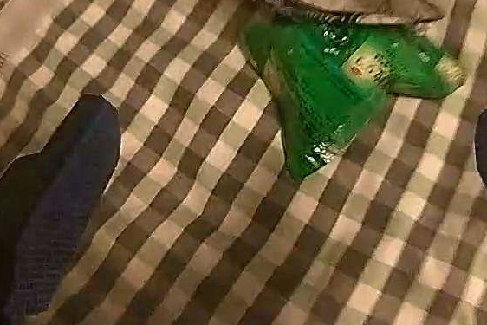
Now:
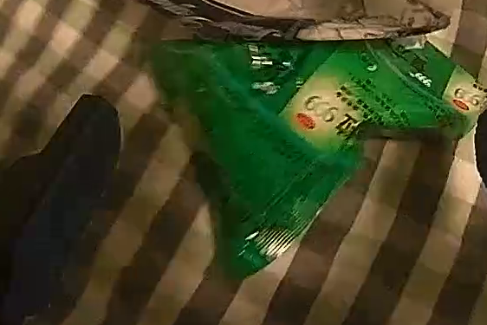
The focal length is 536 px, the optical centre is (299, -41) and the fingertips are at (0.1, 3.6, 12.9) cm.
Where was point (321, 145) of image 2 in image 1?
[364, 86]
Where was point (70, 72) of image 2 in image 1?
[180, 44]
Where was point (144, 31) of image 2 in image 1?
[237, 17]
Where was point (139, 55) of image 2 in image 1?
[234, 33]
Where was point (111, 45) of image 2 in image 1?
[211, 26]
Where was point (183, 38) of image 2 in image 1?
[274, 20]
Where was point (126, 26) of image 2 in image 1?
[223, 14]
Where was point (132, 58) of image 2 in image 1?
[227, 35]
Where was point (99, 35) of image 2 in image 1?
[202, 19]
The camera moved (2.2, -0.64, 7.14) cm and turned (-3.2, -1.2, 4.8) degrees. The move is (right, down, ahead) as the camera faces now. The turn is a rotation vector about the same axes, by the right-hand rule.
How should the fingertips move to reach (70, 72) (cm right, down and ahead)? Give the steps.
Match in image 1: (180, 44)
Lens distortion: too large to triangulate
Depth by eye: about 13.5 cm
Right of the camera: about -6.3 cm
Down from the camera: about 3.1 cm
From the fingertips = (right, down, depth) - fingertips = (-6.3, 3.1, 13.5) - (0.1, 3.6, 12.9) = (-6.4, -0.5, 0.6) cm
Between the fingers? no
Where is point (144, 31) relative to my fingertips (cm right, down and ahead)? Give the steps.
Match in image 1: (237, 17)
Lens distortion: small
Without the rotation = (237, 17) rotated by (3.2, 1.2, -4.8) degrees = (252, -9)
Shift in x = 252 - 144 = 108 px
Pixels from centre = 252 - 299 = -47 px
Depth = (focal length * move right - pixels from centre * move ahead) / shift = (536 * 2.2 - (-47) * 7.14) / 108 = (1179.2 - (-335.58)) / 108 = 1514.78 / 108 = 14.0 cm
Right of the camera: about -4.2 cm
Down from the camera: about 2.0 cm
From the fingertips = (right, down, depth) - fingertips = (-4.2, 2.0, 14.0) - (0.1, 3.6, 12.9) = (-4.3, -1.6, 1.1) cm
Between the fingers? no
